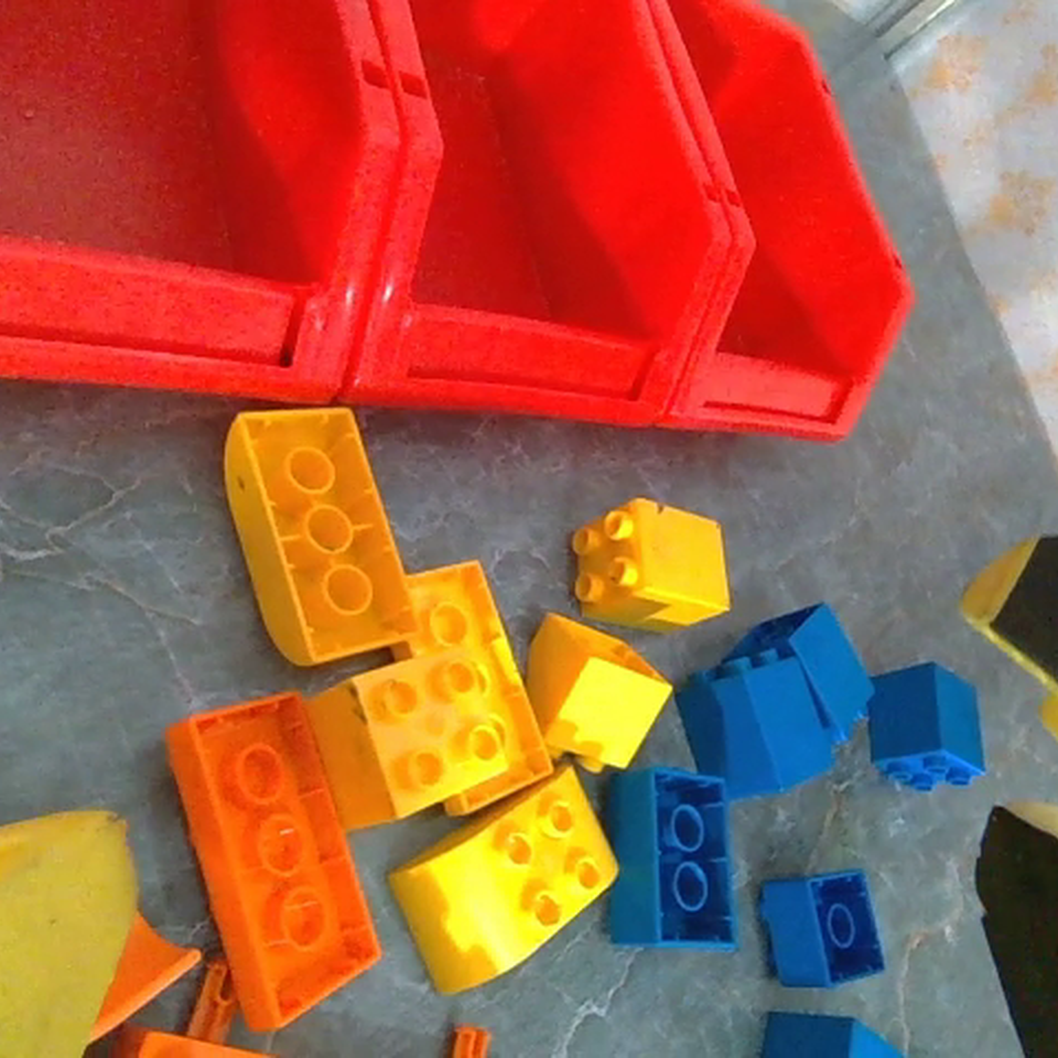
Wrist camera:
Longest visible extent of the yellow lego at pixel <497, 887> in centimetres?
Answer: 5.7
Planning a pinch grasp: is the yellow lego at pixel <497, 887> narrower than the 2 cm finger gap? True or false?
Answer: false
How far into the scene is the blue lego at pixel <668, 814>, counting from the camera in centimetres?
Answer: 25.1
